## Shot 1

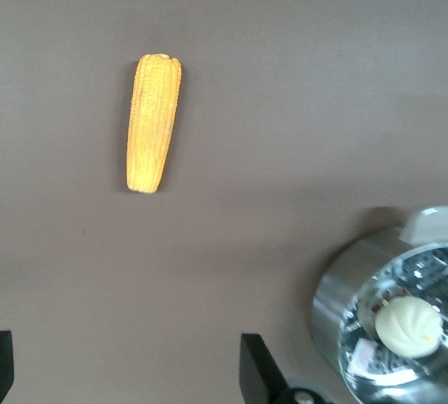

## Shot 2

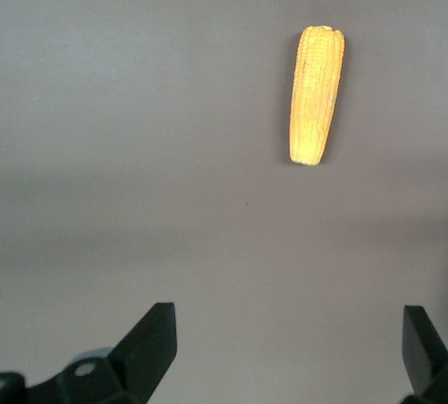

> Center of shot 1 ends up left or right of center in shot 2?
right
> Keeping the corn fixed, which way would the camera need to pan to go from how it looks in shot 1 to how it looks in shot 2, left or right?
left
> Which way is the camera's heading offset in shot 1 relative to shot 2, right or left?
right
